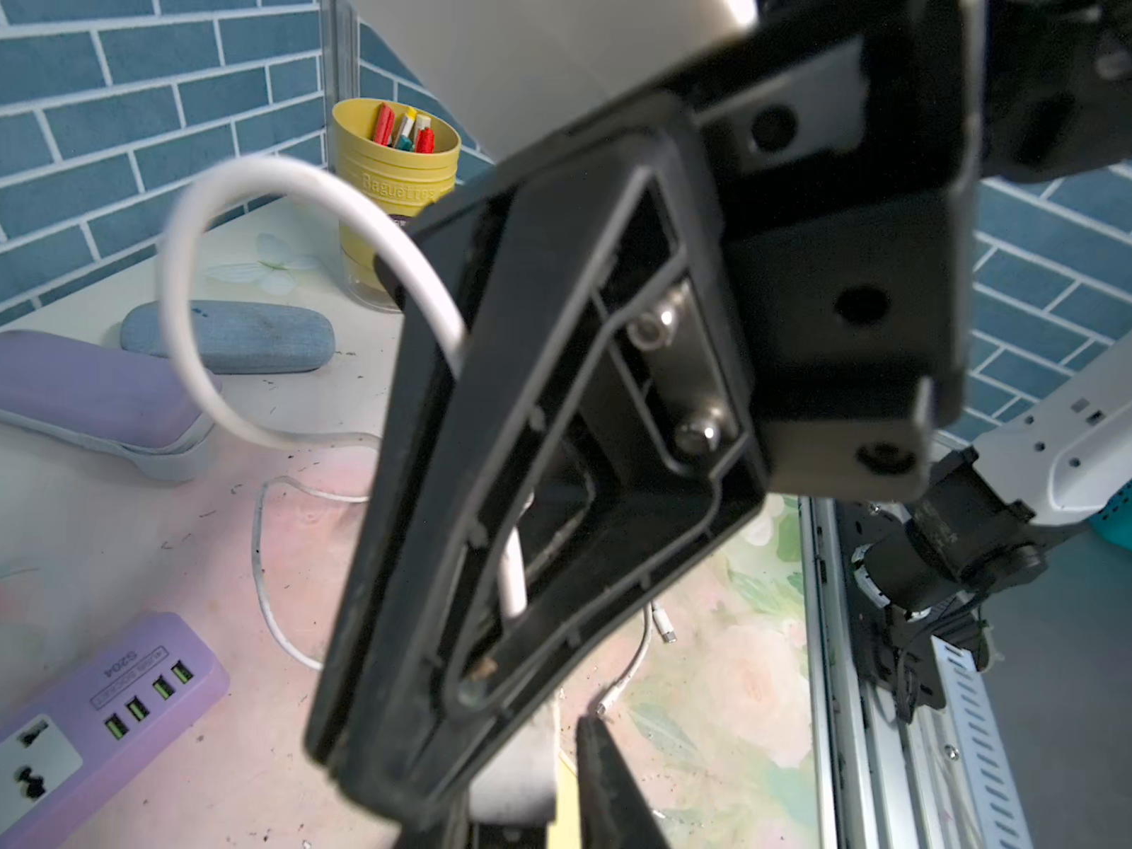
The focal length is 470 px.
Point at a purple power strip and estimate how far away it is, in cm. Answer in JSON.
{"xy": [15, 791], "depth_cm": 20.4}
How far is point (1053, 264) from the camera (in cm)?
48.8
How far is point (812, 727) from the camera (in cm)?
34.8
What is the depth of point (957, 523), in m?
0.360
